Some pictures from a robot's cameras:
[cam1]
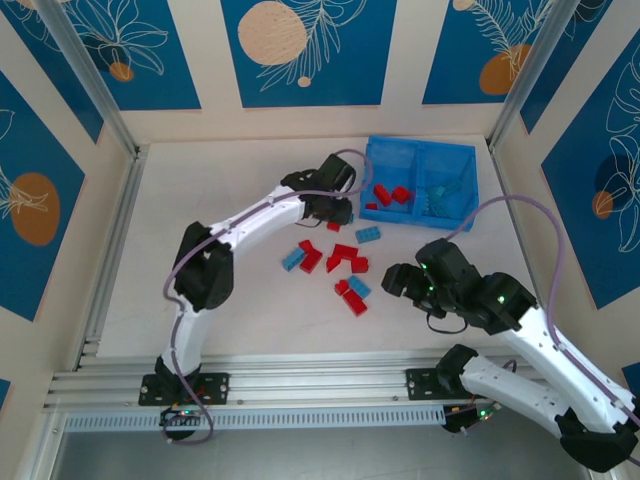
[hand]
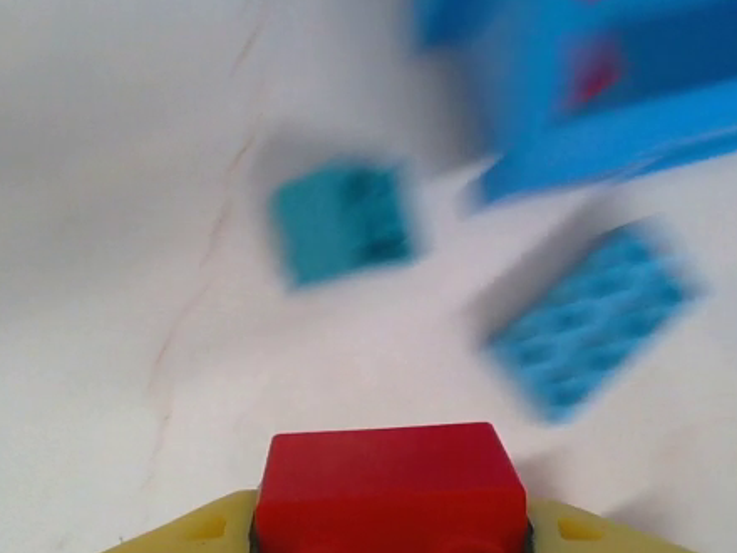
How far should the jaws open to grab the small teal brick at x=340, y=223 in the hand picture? about 0.039 metres
